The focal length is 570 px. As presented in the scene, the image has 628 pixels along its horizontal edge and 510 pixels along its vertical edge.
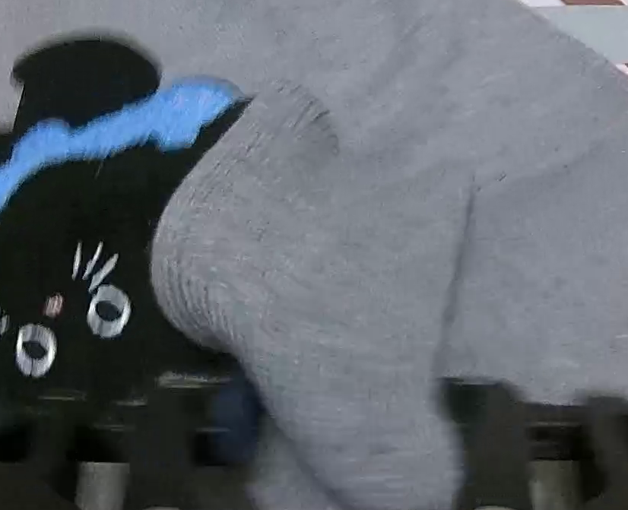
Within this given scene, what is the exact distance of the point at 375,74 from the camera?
0.835ft

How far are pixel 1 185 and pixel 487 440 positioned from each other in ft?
0.581

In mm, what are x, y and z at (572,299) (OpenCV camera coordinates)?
(95, 17, 194)

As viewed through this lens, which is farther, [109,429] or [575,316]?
[575,316]

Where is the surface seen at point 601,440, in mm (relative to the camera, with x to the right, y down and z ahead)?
(44, 29, 77)

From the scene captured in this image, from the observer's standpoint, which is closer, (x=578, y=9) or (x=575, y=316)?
(x=575, y=316)

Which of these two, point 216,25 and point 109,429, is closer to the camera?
point 109,429

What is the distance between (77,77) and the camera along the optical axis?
0.764 feet

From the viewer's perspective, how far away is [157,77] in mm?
240

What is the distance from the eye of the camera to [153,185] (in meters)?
0.197

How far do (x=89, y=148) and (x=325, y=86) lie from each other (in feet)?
0.350

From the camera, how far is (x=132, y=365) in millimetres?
168

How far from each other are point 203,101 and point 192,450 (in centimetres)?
17.1

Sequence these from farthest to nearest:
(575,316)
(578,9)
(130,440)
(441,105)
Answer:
(578,9), (441,105), (575,316), (130,440)

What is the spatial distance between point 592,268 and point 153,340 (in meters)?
0.162

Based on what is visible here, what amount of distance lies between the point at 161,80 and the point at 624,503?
0.236 m

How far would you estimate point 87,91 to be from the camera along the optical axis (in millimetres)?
229

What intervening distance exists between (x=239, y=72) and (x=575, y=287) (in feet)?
0.555

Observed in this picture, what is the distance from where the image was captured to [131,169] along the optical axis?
0.198m

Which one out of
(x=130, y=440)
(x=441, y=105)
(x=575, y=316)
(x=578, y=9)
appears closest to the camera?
(x=130, y=440)

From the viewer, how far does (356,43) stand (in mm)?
266

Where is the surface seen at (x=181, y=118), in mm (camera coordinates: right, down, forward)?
(-52, -53, 215)

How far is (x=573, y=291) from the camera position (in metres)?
0.196
